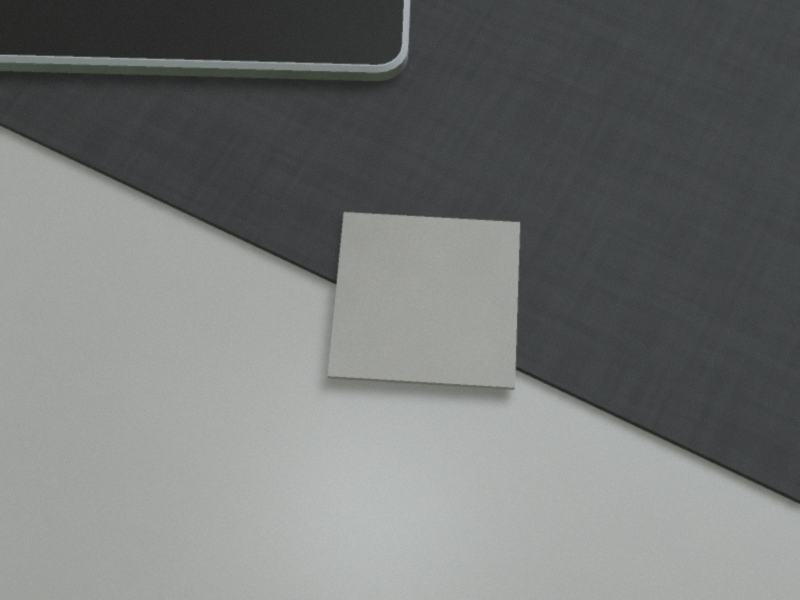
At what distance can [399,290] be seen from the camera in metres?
0.388

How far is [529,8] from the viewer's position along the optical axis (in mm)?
436

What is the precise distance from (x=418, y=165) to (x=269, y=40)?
0.068 metres

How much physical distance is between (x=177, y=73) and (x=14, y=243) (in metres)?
0.079

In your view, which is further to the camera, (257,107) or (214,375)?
(257,107)

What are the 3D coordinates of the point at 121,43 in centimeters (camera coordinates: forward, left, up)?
(42.1, 9.4, 8.7)

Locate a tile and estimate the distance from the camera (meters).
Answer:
[426,301], 0.386 meters

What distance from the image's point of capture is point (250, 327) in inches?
15.29

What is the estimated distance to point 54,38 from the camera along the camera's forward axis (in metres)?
0.422

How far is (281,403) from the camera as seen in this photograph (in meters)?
0.378

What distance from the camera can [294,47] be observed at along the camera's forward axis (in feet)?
1.377

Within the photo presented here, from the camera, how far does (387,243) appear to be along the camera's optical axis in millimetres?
395

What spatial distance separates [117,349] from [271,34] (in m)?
0.120

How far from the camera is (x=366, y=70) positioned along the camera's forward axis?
0.417 meters

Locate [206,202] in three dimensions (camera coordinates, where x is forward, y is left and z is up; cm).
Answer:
(40.4, 6.3, 3.2)

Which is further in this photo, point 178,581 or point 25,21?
point 25,21

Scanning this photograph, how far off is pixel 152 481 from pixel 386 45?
6.46 inches

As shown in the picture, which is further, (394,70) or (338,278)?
(394,70)
